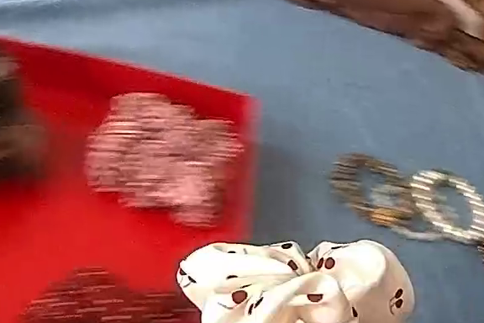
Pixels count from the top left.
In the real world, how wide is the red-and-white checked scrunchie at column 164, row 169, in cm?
Around 8.2 cm
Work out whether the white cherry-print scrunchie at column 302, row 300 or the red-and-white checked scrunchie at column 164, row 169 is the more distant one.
The red-and-white checked scrunchie
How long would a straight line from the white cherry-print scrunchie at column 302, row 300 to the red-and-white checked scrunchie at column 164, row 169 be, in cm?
Around 16.9 cm
